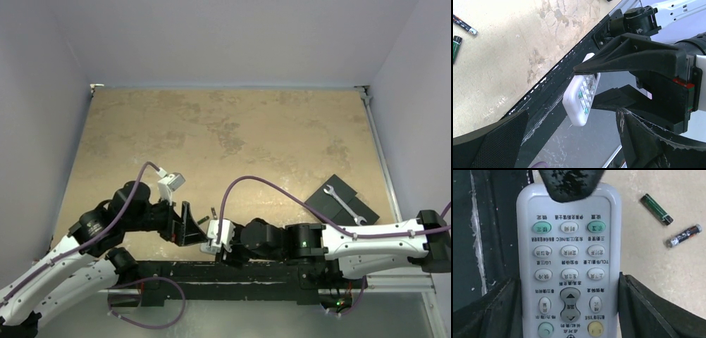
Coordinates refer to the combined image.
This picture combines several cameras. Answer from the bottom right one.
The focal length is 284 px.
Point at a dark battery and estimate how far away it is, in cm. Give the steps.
Location: (683, 236)
Edge pixels: (665, 245), (700, 226)
Size in the image = √((700 - 665)² + (245 - 226)²) = 40 px
Actual size ≈ 4.6 cm
Depth = focal length · actual size / size in the image = 284 · 4.6 / 40 = 32.7 cm
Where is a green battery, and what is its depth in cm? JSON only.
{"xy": [656, 209], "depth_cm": 31.5}
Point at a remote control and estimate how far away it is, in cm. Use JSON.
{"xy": [570, 237], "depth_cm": 13.1}
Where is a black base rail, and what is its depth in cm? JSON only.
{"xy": [459, 224], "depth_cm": 28.8}
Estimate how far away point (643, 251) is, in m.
0.312
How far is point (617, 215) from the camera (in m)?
0.131
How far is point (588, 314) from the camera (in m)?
0.138
